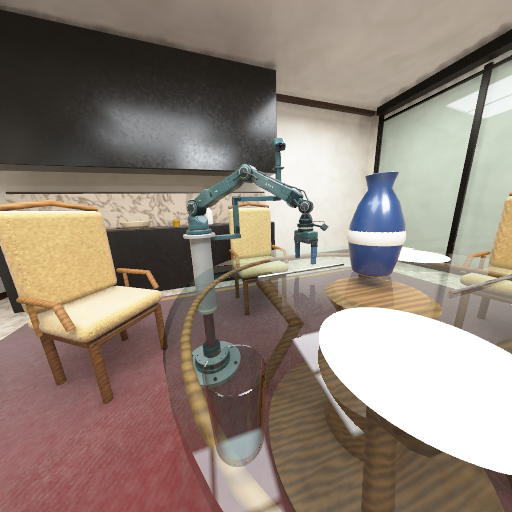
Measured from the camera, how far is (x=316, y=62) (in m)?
2.499

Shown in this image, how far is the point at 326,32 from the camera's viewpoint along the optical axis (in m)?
2.083

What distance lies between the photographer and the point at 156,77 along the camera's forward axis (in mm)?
2149

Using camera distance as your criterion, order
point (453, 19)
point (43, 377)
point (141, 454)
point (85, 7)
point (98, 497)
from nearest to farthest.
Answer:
point (98, 497)
point (141, 454)
point (43, 377)
point (85, 7)
point (453, 19)

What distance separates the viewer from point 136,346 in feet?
4.788

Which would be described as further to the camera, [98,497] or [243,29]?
[243,29]

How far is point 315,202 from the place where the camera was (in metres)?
3.880

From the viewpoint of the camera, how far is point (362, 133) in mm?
3903

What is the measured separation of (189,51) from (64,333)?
313.7 centimetres

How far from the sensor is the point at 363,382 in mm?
260

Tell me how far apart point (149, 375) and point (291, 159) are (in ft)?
12.413

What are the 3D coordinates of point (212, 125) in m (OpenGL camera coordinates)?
(-0.581, 1.744, -2.435)

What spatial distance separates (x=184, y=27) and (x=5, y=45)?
5.587ft

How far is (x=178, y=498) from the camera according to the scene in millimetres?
665

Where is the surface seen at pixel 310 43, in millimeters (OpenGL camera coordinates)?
(662, 2580, -2212)

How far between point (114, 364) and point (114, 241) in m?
1.558

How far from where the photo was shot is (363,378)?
10.52 inches

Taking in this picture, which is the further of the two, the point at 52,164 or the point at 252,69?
the point at 252,69

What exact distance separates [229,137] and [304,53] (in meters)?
1.397

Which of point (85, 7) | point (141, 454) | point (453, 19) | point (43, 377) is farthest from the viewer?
point (453, 19)

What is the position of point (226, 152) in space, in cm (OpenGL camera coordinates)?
(-41.4, 145.3, -255.7)

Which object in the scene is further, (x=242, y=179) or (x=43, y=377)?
(x=43, y=377)

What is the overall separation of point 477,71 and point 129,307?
4.881 meters
